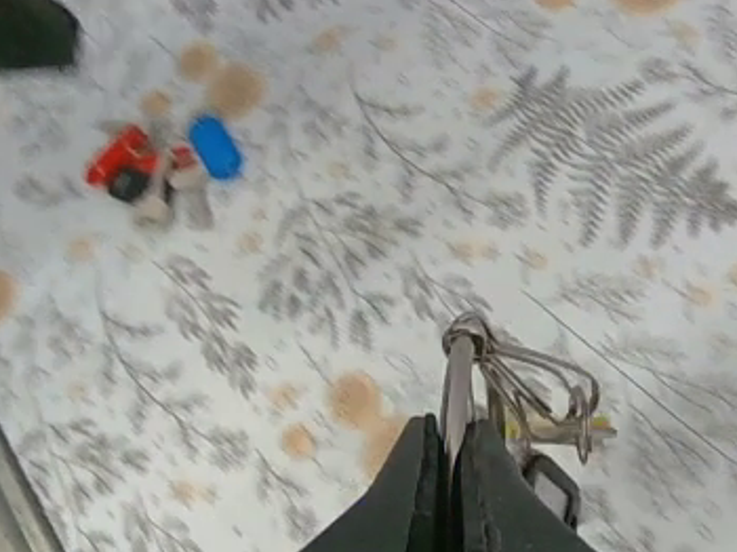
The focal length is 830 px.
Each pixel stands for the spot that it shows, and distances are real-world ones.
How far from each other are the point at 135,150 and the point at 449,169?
204 millimetres

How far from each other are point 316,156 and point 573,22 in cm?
17.4

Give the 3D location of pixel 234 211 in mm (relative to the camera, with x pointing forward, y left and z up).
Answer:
(513, 79, 38)

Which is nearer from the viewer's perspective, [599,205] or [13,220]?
[599,205]

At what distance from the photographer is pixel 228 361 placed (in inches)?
18.84

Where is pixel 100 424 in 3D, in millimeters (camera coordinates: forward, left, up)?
(488, 154, -86)

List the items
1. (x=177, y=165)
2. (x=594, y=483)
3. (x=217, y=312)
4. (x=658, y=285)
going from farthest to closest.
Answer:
1. (x=177, y=165)
2. (x=217, y=312)
3. (x=658, y=285)
4. (x=594, y=483)

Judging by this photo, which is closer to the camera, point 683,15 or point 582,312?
point 582,312

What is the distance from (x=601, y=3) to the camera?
1.611ft

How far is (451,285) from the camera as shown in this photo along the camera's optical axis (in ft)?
1.489

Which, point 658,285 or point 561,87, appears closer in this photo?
point 658,285

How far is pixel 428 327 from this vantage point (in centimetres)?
44.9

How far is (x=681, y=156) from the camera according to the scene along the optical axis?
0.441 m

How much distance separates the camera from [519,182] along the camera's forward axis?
1.523ft

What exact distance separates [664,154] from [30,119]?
1.370 ft

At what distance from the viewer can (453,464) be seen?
0.383 ft

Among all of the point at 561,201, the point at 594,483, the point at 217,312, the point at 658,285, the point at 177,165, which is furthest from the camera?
the point at 177,165

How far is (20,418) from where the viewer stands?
0.506 m

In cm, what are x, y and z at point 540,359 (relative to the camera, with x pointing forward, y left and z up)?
(41.4, -8.8, -4.3)

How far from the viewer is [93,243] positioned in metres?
0.536

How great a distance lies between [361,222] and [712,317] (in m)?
0.203

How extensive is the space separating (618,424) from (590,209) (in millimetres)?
120

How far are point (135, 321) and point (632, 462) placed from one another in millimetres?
298
